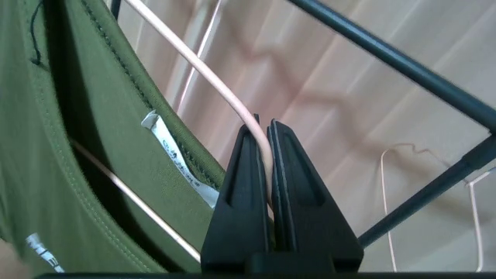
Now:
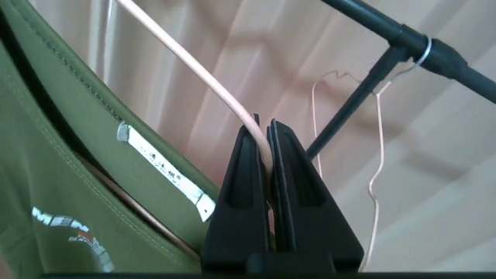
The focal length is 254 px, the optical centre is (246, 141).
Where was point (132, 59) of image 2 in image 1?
[205, 100]
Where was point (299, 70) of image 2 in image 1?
[367, 135]
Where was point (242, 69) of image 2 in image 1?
[308, 125]
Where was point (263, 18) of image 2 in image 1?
[339, 81]
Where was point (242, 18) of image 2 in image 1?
[318, 79]
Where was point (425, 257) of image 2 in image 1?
out of view
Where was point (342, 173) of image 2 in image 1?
[401, 250]
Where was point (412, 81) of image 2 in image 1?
out of view
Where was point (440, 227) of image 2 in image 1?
out of view
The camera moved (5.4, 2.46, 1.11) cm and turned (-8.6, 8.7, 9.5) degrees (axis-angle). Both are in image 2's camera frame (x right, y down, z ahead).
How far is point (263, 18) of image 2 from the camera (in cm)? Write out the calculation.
Same point in image 1: (339, 81)
Lens distortion: small
Without the rotation = (339, 81) rotated by (8.6, -8.7, -9.5) degrees = (287, 31)
Parallax in x = 287 − 263 = 24 px
Pixels from centre = 287 − 246 = 41 px
Depth = (focal length × move right − pixels from centre × move ahead) ÷ parallax = (254 × 5.4 − 41 × 1.11) ÷ 24 = (1371.6 − 45.51) ÷ 24 = 1326.09 ÷ 24 = 55.3 cm
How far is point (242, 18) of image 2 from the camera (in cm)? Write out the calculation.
Same point in image 1: (318, 79)
Lens distortion: small
Without the rotation = (318, 79) rotated by (8.6, -8.7, -9.5) degrees = (266, 31)
Parallax in x = 266 − 242 = 24 px
Pixels from centre = 266 − 246 = 20 px
Depth = (focal length × move right − pixels from centre × move ahead) ÷ parallax = (254 × 5.4 − 20 × 1.11) ÷ 24 = (1371.6 − 22.2) ÷ 24 = 1349.4 ÷ 24 = 56.2 cm
